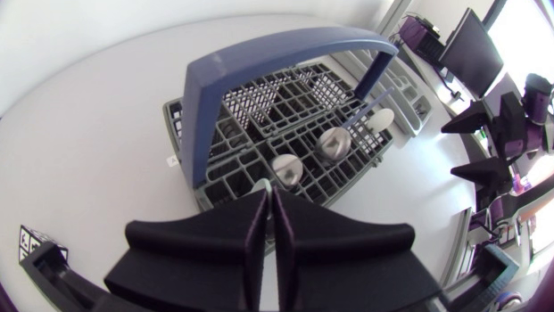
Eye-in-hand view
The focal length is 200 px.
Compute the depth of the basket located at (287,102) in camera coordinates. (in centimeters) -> around 19.7 cm
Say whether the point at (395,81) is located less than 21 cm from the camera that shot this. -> no
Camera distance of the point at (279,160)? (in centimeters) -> around 15.5 cm
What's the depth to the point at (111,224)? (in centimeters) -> around 18.3 cm
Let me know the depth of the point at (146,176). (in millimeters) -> around 230 mm
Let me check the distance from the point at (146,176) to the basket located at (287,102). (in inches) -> around 8.1 in
